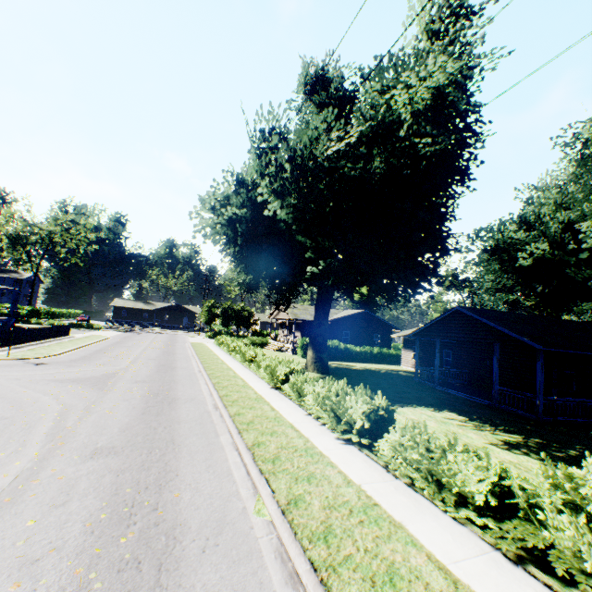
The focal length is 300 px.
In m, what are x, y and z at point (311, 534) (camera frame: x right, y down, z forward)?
(0.24, 3.78, 4.69)

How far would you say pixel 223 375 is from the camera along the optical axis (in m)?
17.7

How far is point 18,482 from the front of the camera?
5422mm

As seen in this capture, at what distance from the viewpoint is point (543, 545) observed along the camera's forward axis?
15.2ft

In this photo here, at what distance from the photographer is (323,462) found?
727 cm

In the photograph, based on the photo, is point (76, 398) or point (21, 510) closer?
point (21, 510)

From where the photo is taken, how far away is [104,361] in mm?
18922

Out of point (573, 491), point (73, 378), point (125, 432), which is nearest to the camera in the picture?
point (573, 491)

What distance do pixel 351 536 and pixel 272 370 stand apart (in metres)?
11.6

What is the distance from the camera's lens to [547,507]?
4.79m

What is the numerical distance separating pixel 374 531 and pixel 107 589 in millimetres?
3820

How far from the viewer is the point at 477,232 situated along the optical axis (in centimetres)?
3431

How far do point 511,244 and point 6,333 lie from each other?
1683 inches

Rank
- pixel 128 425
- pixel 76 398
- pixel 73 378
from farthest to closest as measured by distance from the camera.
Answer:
1. pixel 73 378
2. pixel 76 398
3. pixel 128 425

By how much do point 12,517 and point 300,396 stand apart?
32.3 feet

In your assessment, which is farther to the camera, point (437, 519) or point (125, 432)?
point (125, 432)

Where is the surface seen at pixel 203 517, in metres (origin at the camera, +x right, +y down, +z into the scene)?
(-1.57, 3.74, 5.00)

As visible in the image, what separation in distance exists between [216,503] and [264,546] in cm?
133

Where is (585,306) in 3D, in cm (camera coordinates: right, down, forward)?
(5174, 190, 5281)

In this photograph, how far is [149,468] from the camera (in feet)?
21.0

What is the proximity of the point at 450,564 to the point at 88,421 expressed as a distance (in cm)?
940

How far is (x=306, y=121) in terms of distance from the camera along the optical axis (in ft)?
75.1

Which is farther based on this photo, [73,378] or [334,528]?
[73,378]
